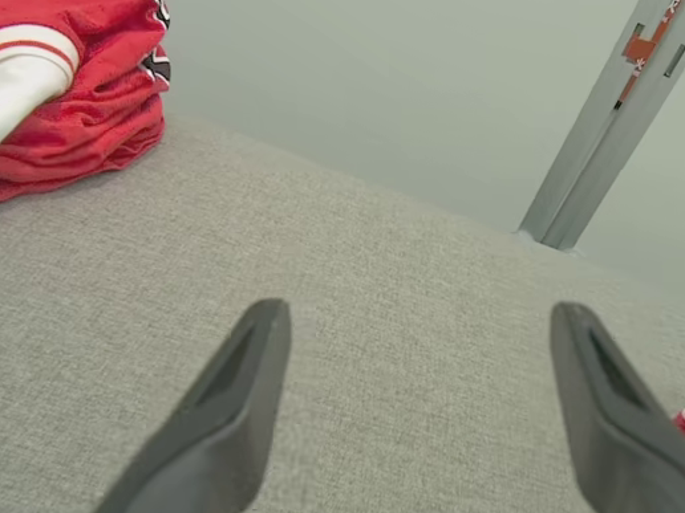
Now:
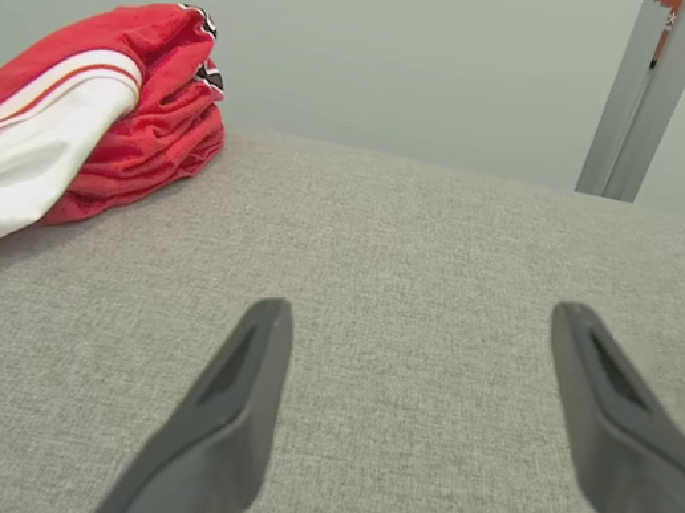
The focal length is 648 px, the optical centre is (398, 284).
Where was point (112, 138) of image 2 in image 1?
[34, 122]
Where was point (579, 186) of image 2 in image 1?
[521, 230]
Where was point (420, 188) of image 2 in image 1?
[360, 215]
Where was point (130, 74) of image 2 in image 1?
[66, 56]
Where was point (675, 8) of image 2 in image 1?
[641, 63]
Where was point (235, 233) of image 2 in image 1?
[156, 241]
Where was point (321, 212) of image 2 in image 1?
[253, 229]
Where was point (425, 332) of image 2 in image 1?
[339, 376]
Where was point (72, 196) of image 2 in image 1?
out of view
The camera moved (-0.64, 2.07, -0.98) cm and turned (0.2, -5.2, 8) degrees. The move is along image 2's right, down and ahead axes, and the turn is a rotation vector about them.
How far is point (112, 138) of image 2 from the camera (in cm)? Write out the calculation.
Same point in image 1: (34, 122)
Lens distortion: small
Without the rotation = (34, 122) rotated by (-0.2, 5.2, -8) degrees = (90, 178)
Disparity in y = 178 - 138 = 40 px
Pixels from centre = 178 - 284 = -106 px
Depth = (focal length × move down - pixels from centre × move ahead) / disparity = (648 × 2.07 - (-106) × (-0.98)) / 40 = (1341.36 - 103.88) / 40 = 1237.48 / 40 = 30.9 cm
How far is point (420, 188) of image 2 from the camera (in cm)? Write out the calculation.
Same point in image 1: (360, 215)
Lens distortion: small
Without the rotation = (360, 215) rotated by (-0.2, 5.2, -8) degrees = (410, 219)
Disparity in y = 219 - 188 = 31 px
Pixels from centre = 219 - 284 = -65 px
Depth = (focal length × move down - pixels from centre × move ahead) / disparity = (648 × 2.07 - (-65) × (-0.98)) / 31 = (1341.36 - 63.7) / 31 = 1277.66 / 31 = 41.2 cm
